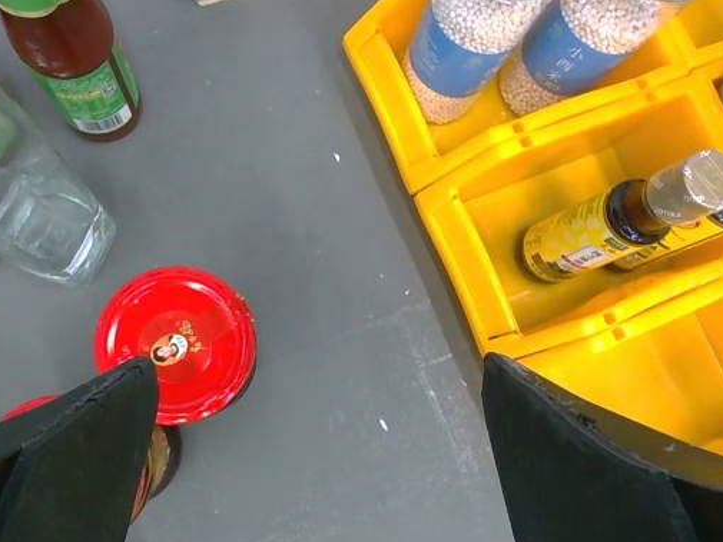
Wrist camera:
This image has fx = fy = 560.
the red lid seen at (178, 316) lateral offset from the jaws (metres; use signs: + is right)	-0.057
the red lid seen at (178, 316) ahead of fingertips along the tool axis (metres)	0.060
